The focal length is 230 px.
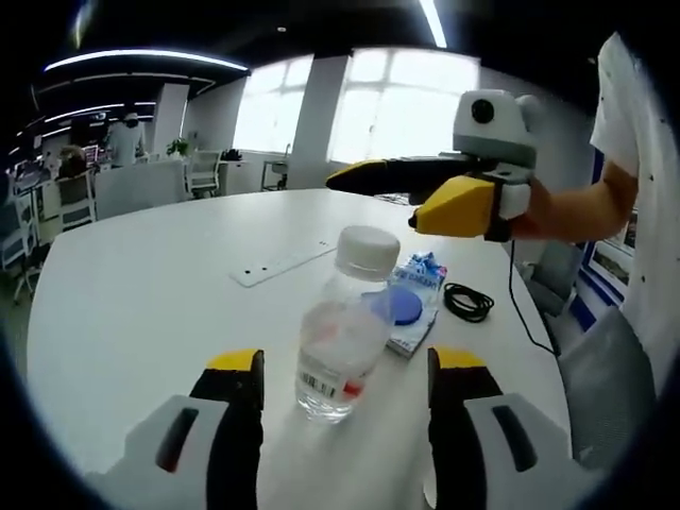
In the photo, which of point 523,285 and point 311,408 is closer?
point 311,408

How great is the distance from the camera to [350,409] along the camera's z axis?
0.488 ft

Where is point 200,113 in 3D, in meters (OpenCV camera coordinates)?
(-3.748, -3.611, 3.993)

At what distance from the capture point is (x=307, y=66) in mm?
2593

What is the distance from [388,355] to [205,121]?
6083 mm

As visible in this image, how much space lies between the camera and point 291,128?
3.031 m

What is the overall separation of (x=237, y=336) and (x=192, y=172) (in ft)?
10.240

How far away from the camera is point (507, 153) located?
13.0 cm

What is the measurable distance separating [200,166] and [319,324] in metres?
3.272

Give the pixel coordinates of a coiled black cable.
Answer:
[466, 303]

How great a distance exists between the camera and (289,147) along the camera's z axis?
3060mm

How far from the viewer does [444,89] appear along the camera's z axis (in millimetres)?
1888

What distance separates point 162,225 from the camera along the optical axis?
1.492 ft

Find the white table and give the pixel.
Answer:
(139, 287)

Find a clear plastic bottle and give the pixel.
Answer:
[340,340]

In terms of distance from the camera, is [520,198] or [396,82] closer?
[520,198]

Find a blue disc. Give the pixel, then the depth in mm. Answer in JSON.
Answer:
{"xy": [409, 303], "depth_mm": 356}

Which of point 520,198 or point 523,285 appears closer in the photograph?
point 520,198

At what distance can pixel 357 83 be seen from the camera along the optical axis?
2351 millimetres

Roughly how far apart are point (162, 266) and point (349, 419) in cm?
39.3

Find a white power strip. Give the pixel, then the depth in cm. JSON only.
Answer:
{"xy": [281, 264], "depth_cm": 41.9}

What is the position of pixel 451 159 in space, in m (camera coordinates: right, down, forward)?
(0.088, -0.078, 0.161)
